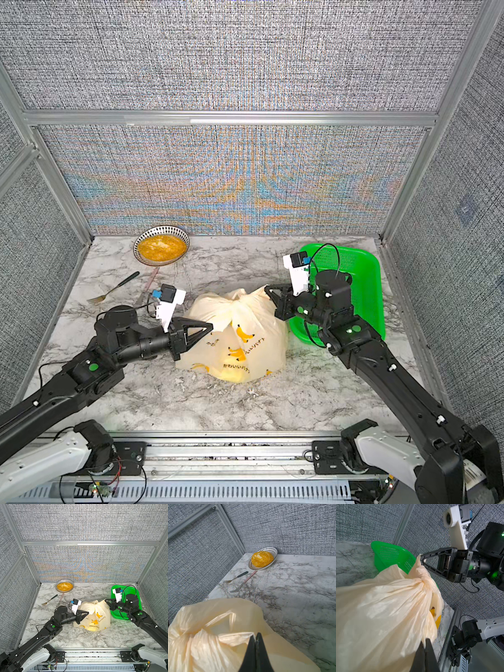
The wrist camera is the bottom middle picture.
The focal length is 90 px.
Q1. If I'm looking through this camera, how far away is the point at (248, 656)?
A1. 70 mm

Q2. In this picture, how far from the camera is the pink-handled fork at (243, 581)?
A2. 630 mm

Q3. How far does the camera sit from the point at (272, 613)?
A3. 396 mm

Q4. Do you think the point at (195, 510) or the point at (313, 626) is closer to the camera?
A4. The point at (313, 626)

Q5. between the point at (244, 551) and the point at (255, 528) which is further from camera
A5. The point at (244, 551)

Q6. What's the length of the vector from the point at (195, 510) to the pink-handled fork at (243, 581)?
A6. 515 mm

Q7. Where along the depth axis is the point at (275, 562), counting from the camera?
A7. 590 mm

